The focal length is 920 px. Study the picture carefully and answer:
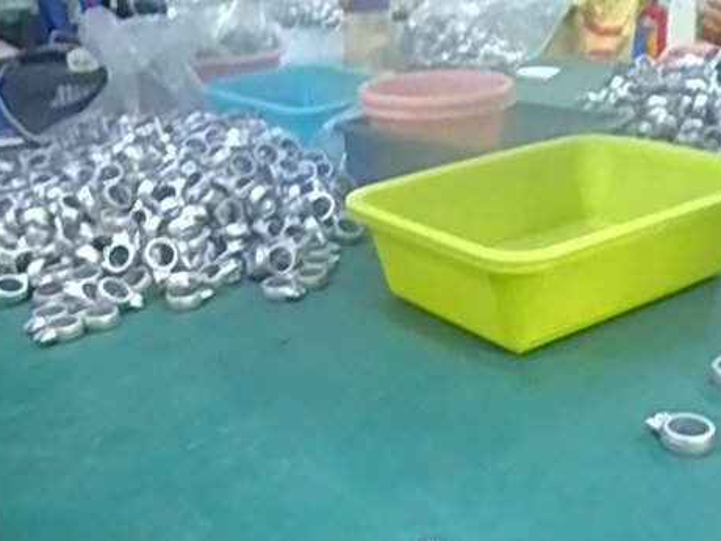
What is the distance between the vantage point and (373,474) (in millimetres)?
456

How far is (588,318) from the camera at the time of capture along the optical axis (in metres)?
0.585

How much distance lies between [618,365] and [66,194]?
471 mm

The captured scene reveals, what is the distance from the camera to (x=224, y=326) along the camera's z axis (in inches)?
25.27

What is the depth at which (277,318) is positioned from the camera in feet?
2.153

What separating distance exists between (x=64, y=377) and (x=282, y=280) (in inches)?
7.24

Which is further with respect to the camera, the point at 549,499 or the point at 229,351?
the point at 229,351

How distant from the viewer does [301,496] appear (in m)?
0.445

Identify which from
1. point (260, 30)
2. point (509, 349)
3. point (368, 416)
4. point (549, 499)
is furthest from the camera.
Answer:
point (260, 30)

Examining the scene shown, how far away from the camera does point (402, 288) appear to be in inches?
25.10

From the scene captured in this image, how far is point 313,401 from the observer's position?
0.532m

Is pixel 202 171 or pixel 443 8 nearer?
pixel 202 171

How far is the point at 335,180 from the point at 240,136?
10.1 cm

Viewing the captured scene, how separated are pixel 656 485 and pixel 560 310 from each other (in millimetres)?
145

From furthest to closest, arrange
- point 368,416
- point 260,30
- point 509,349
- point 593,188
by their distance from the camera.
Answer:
point 260,30, point 593,188, point 509,349, point 368,416

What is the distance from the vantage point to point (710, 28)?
1.384 m

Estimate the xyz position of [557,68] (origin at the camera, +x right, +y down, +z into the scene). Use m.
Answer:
(0.303, -0.312, 1.417)

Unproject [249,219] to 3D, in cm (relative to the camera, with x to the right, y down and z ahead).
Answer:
(-9.4, -4.3, 78.4)

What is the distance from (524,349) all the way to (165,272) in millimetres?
281

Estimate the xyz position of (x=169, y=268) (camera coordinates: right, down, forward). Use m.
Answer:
(-0.143, -0.002, 0.692)

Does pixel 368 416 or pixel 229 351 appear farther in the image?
pixel 229 351

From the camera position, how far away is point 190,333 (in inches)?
24.72

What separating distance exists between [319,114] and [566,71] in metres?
0.555
